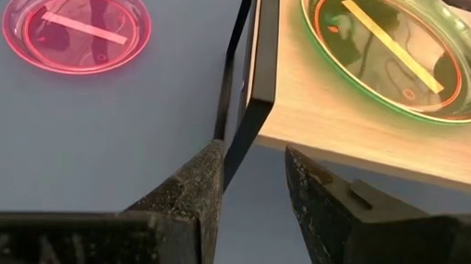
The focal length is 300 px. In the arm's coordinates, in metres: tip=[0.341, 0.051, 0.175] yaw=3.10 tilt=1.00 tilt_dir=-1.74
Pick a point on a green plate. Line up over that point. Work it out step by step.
Green plate: pixel (400, 37)
Going straight down, the gripper lands at: (192, 245)
Gap right in the image ≈ 0.142 m
Gap up in the image ≈ 0.132 m
Image right, in the arm's axes = (cos(yaw), sin(yaw)) = (cos(3.10), sin(3.10)) = (-0.999, 0.042)
Image up, in the arm's axes = (-sin(yaw), cos(yaw)) = (-0.042, -0.999)
Move = gap right × image right + gap up × image up = 0.142 × (-0.999, 0.042) + 0.132 × (-0.042, -0.999) = (-0.147, -0.126) m
Goal = tip + move = (0.341, 0.051) + (-0.147, -0.126) = (0.194, -0.075) m
Length of the move = √((-0.147)² + (-0.126)²) = 0.194 m
Lined up already (within 0.02 m)? 0.194 ≥ 0.02, so no
